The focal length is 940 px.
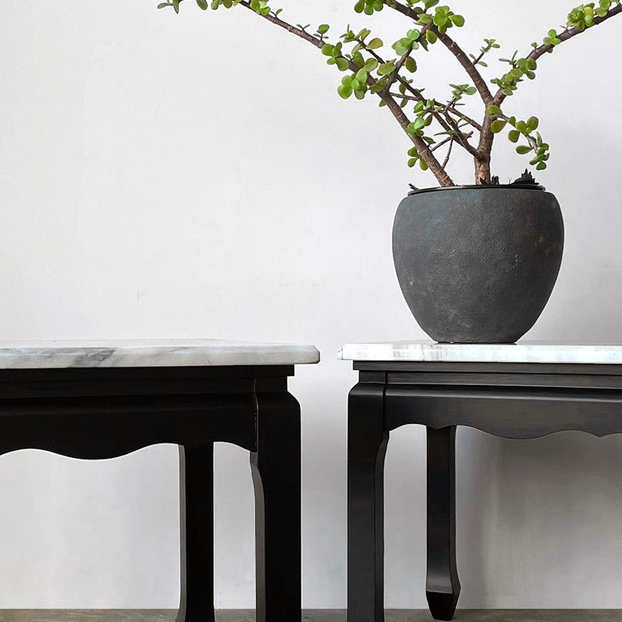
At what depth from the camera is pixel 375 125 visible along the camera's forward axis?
2051 millimetres

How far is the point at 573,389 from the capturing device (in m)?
1.36

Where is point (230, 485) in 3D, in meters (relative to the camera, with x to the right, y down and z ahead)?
(-0.17, 0.38, 2.02)

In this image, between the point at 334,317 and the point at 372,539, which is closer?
the point at 372,539

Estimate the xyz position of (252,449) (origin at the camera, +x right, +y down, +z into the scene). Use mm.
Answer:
(-75, 178, 1204)

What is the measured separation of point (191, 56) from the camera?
2031mm

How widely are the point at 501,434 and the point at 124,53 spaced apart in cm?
119

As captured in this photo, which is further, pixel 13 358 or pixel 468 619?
pixel 468 619

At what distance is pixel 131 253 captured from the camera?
2.01m

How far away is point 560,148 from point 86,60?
103 centimetres

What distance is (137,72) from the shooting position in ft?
6.64

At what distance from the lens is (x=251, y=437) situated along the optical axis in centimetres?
120

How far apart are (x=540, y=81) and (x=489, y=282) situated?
777mm

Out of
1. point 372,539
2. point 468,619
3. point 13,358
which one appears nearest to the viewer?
point 13,358

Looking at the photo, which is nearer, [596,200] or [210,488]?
[210,488]

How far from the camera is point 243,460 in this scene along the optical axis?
2002mm

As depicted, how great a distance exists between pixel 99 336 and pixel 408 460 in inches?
28.3

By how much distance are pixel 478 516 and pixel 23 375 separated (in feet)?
4.01

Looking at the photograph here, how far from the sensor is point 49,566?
77.9 inches

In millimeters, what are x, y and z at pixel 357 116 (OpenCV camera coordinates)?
(100, -419, 2049)

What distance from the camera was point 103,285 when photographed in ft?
6.58

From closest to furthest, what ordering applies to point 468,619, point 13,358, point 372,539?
point 13,358 < point 372,539 < point 468,619

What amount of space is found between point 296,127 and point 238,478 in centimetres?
77
